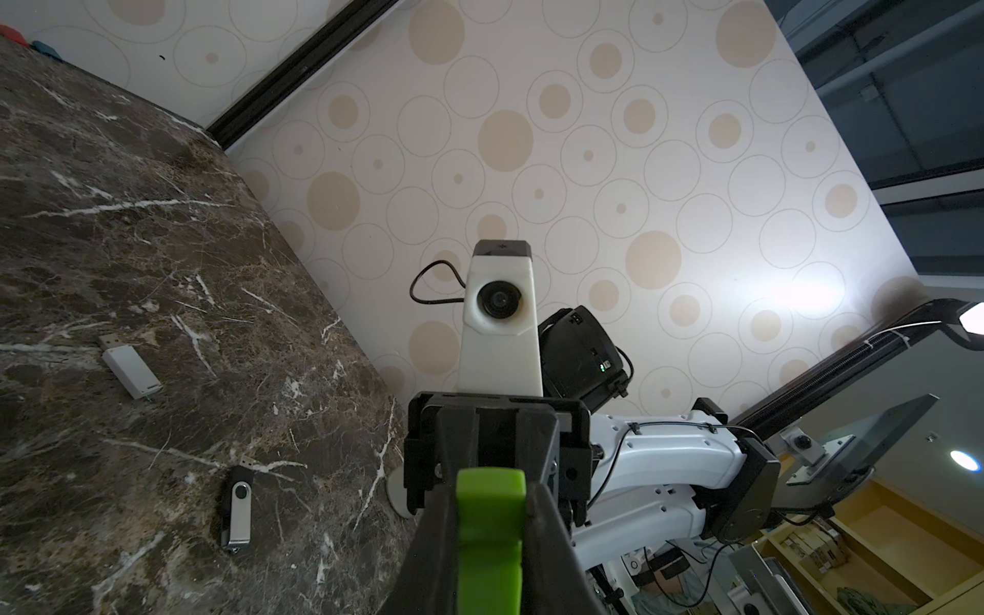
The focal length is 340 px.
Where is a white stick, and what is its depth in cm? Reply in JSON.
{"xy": [130, 371], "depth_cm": 26.9}
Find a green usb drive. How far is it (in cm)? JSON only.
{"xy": [490, 528], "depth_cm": 8.6}
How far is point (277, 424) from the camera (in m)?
0.375
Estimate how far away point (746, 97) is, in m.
0.625
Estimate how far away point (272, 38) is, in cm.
58.5
